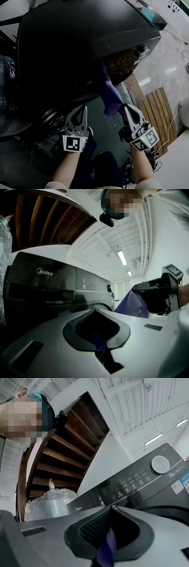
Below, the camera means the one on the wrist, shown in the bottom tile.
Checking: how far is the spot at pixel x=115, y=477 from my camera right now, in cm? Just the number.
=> 26.3
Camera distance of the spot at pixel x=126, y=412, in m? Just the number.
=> 1.605
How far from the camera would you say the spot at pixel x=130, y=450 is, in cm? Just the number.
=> 322.6
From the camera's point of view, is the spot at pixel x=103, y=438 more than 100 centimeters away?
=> yep
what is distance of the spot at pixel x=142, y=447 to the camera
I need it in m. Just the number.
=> 3.228
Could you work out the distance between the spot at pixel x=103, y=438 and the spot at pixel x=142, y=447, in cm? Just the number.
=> 259.1
